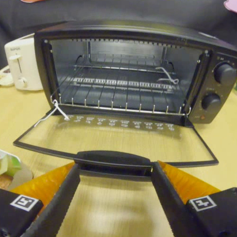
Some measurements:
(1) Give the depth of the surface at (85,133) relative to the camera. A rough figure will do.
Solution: 0.29 meters.
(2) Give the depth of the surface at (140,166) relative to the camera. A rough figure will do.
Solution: 0.15 meters.
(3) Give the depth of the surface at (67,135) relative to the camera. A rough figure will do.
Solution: 0.28 meters.
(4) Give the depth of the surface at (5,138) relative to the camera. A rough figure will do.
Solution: 0.26 meters.
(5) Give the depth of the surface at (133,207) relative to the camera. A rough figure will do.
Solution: 0.18 meters.
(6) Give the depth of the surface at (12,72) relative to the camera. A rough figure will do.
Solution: 0.33 meters.
